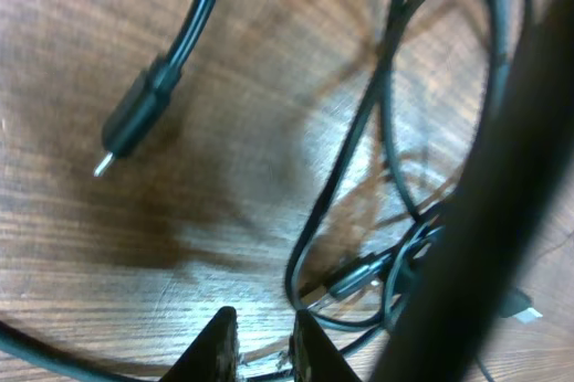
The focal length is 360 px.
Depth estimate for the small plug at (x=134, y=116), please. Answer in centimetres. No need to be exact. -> 8 centimetres
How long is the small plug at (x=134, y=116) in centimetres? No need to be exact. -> 3 centimetres
